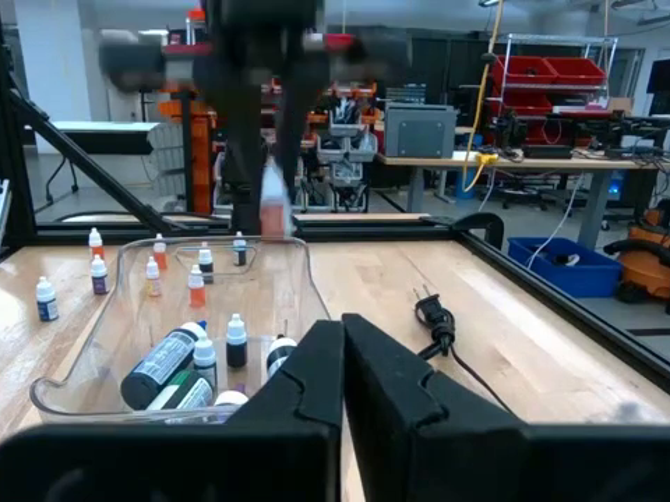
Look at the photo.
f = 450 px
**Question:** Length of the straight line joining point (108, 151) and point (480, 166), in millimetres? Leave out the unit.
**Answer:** 2725

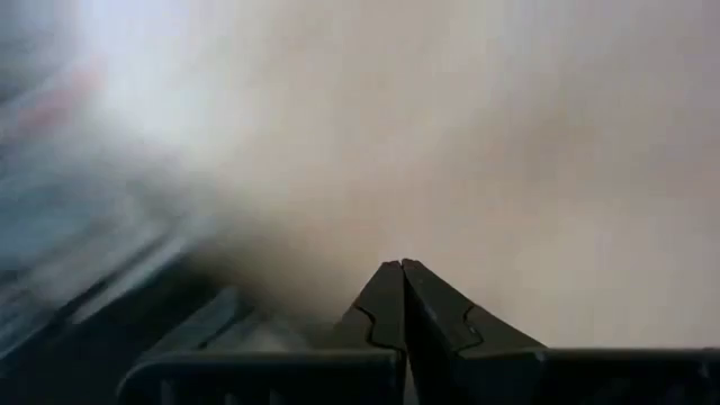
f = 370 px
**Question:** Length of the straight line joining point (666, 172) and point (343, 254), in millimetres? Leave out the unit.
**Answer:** 159

